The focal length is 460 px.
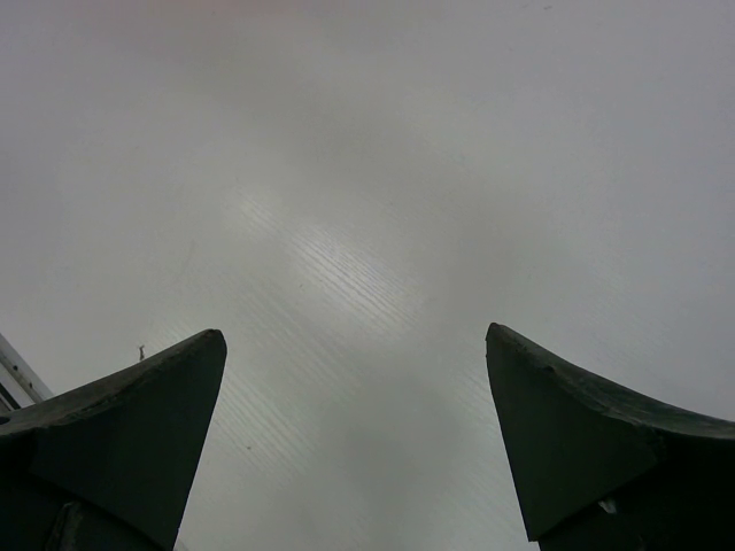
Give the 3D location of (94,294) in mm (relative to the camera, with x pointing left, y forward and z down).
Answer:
(228, 373, 13)

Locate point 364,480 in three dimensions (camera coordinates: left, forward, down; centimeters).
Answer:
(0.3, 30.6, 13.6)

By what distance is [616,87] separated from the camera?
1.152ft

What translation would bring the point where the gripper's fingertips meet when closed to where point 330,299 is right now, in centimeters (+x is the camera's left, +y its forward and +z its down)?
(2.4, 19.3, -0.4)

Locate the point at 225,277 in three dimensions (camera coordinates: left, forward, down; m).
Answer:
(0.114, 0.359, -0.001)

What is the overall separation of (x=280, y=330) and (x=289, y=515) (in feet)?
0.421

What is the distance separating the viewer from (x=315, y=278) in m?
0.348

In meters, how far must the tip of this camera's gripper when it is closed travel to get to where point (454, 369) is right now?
0.184

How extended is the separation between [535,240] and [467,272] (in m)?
0.055

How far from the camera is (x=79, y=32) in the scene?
45.0 centimetres

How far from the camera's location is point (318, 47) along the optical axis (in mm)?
402

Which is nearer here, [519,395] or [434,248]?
[519,395]

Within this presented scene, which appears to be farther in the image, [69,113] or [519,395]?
[69,113]

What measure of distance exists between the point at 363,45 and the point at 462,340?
26.9 centimetres

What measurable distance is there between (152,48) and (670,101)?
45.5 centimetres

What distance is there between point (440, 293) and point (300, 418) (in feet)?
0.441

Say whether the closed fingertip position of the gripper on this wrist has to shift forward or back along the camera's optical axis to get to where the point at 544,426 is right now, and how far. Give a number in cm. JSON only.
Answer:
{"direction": "back", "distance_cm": 5.1}

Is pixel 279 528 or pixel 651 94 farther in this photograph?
pixel 651 94

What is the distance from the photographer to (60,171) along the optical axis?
41.0cm

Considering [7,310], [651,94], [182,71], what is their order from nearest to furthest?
[651,94] < [7,310] < [182,71]

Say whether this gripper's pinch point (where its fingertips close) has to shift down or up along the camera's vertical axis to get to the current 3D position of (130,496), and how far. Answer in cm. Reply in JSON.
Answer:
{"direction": "down", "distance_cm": 2.5}

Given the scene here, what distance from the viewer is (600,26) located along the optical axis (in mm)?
367

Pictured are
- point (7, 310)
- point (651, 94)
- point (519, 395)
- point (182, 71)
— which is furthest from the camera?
point (182, 71)

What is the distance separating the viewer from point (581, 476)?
8.2 centimetres

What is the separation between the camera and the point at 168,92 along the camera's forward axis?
415 millimetres

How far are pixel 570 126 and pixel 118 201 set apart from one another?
379 millimetres

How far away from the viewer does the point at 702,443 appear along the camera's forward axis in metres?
0.053
